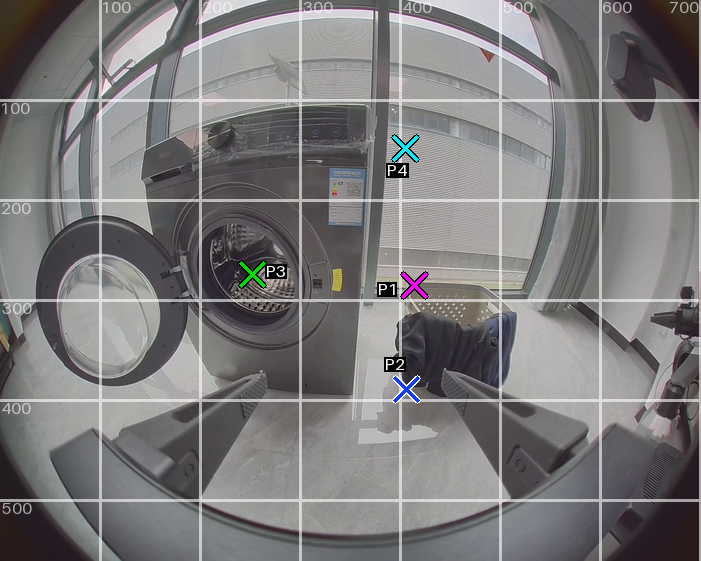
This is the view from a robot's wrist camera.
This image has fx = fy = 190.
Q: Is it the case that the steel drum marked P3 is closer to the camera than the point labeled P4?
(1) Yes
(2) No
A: 1
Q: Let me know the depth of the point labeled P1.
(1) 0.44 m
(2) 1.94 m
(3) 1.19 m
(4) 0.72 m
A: 4
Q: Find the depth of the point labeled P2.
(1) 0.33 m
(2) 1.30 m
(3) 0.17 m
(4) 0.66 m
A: 4
